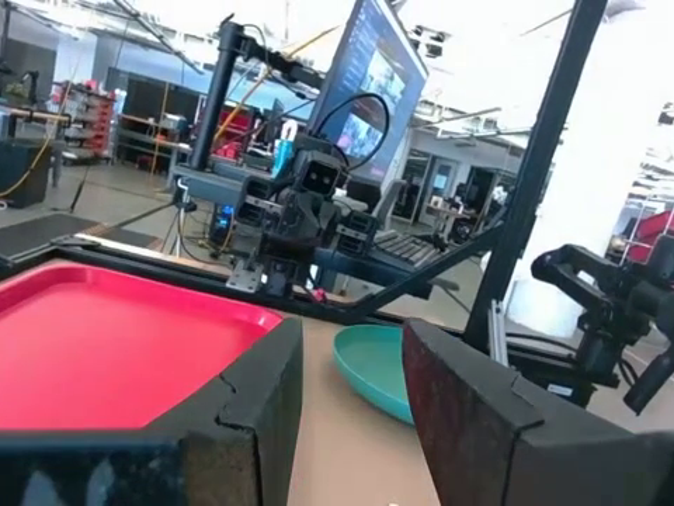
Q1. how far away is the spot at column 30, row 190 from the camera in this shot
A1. 4.637 meters

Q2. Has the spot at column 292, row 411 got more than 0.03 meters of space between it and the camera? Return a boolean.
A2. true

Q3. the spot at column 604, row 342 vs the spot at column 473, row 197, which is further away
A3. the spot at column 473, row 197

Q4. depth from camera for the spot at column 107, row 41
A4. 5.779 meters

